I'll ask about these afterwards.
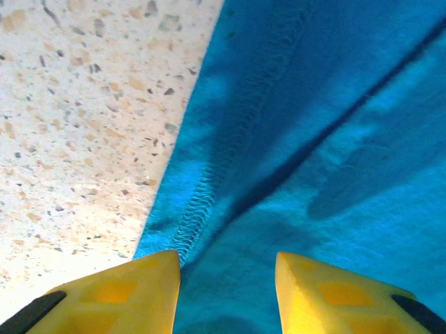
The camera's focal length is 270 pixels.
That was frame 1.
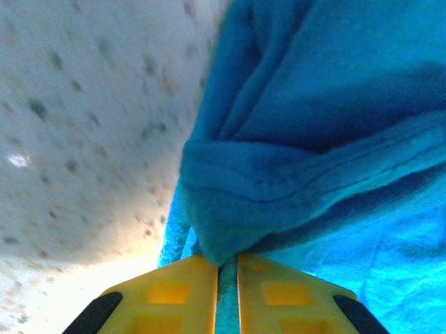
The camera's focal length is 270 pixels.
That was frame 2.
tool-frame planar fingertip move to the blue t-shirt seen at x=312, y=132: Right by 2.6 cm and up by 4.4 cm
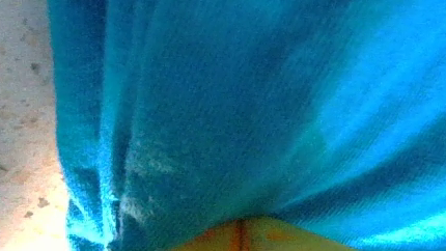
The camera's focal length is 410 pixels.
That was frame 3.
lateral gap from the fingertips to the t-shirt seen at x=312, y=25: Right by 1.4 cm
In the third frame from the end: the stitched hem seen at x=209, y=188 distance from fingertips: 2.8 cm
